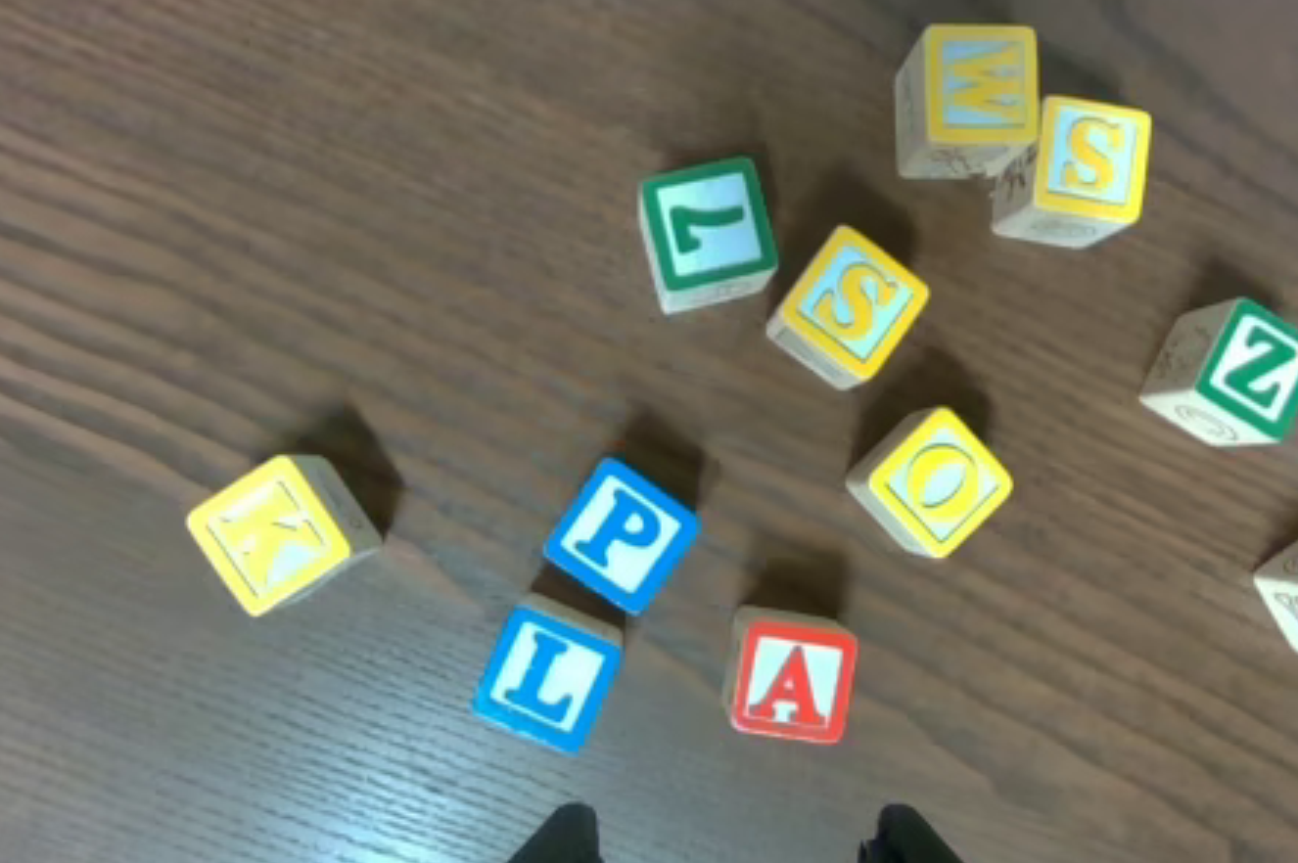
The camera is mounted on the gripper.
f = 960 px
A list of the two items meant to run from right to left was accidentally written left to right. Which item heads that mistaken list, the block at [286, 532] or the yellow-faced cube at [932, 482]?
the block

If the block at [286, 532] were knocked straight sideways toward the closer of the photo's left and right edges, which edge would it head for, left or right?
left

